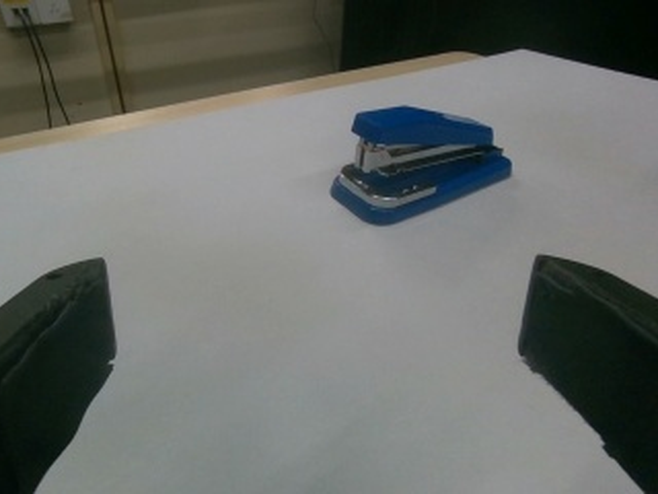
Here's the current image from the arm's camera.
approx. length of the blue stapler: 11 centimetres
width (the blue stapler): 7 centimetres
